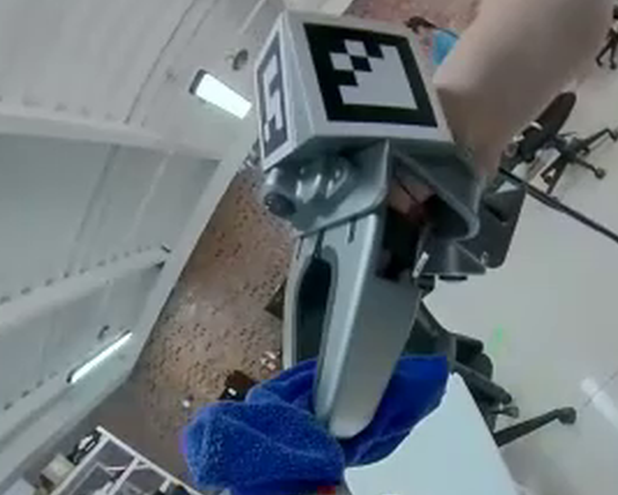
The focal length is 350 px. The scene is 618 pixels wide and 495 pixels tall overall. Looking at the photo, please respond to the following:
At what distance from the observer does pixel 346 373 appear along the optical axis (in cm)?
13.7

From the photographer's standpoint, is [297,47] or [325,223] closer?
[297,47]

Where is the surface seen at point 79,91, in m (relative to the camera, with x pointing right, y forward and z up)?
(-1.420, 1.999, 1.060)

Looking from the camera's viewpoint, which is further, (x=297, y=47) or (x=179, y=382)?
(x=179, y=382)

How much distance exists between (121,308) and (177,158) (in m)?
2.202

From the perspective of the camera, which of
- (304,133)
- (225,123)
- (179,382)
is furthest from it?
(179,382)

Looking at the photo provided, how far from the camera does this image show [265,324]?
4.596 metres

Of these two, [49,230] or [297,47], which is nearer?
[297,47]

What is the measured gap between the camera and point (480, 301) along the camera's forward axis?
2546mm

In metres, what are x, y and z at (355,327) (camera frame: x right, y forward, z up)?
(0.019, 0.139, -0.032)

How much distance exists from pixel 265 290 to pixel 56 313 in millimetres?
2480

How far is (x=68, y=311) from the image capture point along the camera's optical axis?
317.9cm

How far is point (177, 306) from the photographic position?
476.2 centimetres

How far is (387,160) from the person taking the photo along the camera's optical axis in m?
0.141

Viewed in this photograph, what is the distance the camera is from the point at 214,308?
4.673 metres

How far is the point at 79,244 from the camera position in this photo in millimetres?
2890

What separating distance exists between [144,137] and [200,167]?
169.3cm

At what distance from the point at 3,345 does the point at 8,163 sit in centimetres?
168.8

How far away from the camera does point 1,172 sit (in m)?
1.733

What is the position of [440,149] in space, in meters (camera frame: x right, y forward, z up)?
(0.057, 0.150, 0.044)

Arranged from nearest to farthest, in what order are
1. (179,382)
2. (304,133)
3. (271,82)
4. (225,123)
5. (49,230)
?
1. (304,133)
2. (271,82)
3. (49,230)
4. (225,123)
5. (179,382)

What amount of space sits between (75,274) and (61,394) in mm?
1969

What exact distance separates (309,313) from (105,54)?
2.580 m
